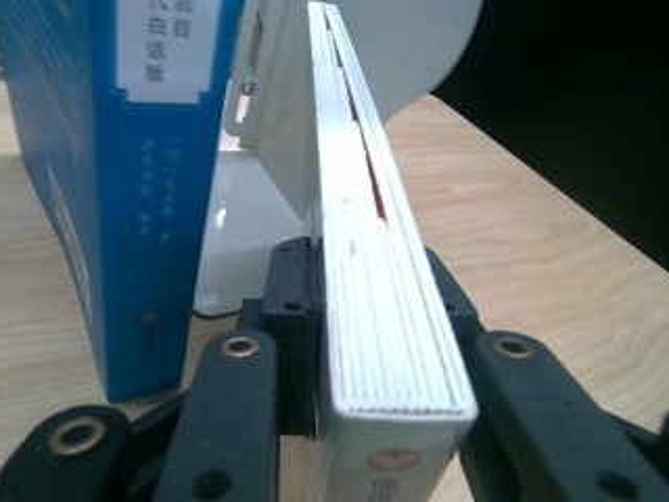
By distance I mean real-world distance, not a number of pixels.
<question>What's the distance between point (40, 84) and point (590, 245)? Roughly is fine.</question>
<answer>about 39 cm</answer>
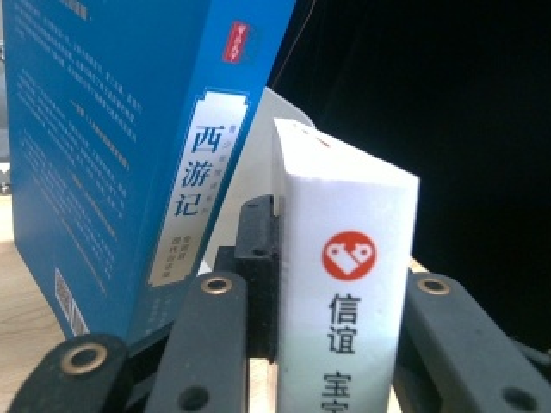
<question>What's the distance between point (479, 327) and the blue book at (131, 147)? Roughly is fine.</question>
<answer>about 12 cm</answer>
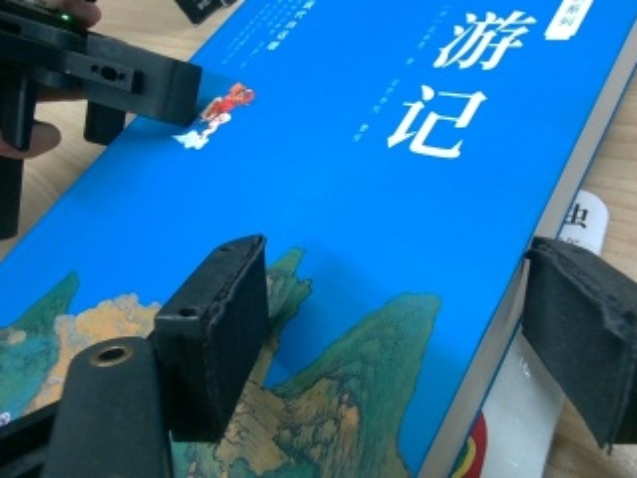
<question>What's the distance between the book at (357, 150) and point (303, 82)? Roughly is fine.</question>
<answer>about 6 cm</answer>
